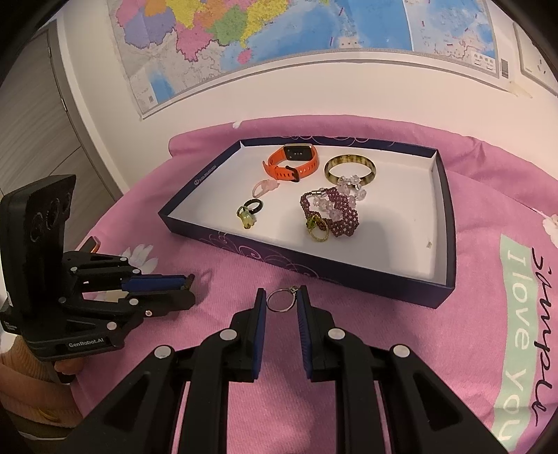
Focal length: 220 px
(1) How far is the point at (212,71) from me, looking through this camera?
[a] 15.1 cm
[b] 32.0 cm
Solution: [b] 32.0 cm
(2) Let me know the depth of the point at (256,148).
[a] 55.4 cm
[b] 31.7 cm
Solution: [b] 31.7 cm
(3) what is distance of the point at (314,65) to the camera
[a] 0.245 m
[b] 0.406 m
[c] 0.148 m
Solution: [a] 0.245 m
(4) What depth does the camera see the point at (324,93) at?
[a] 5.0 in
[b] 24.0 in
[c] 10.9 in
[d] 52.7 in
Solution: [c] 10.9 in
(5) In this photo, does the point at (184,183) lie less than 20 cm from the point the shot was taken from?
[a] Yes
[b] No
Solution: [b] No
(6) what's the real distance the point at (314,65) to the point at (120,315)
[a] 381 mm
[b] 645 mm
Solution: [a] 381 mm
